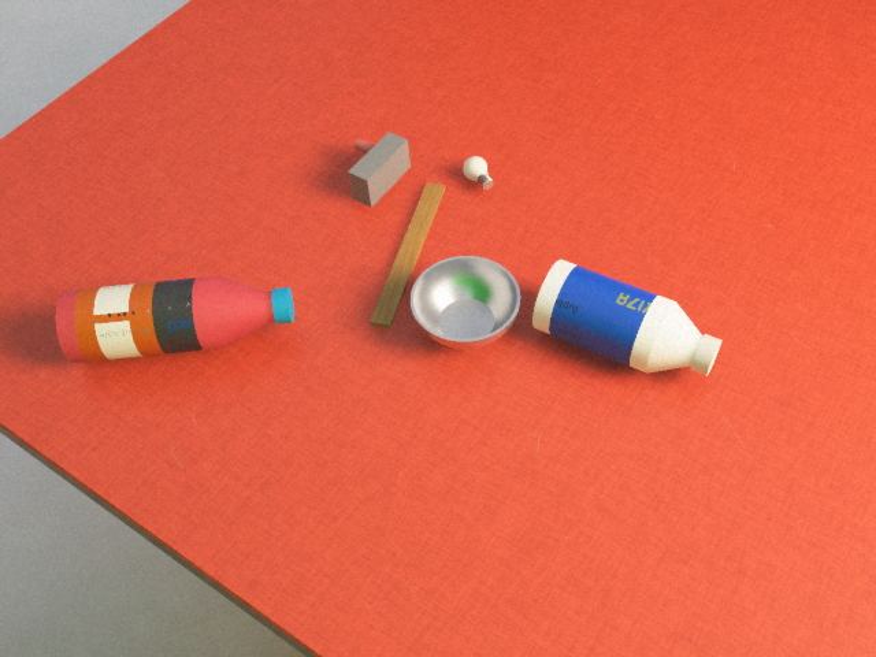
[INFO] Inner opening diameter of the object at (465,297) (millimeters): 86 mm
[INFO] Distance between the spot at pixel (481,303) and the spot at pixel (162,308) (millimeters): 265 mm
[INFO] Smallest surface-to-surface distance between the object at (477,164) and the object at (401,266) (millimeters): 22 mm
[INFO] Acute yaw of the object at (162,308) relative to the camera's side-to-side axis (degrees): 5°
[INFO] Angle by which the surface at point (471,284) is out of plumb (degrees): 40°
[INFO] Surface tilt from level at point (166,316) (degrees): 39°
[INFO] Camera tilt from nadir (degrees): 37°
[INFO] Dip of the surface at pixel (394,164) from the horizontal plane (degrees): 89°
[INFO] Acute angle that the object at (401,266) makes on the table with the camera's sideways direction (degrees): 74°
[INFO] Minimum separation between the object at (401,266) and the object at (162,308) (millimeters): 64 mm
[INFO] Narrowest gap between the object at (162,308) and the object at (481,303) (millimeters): 101 mm
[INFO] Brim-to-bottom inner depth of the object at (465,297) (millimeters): 32 mm
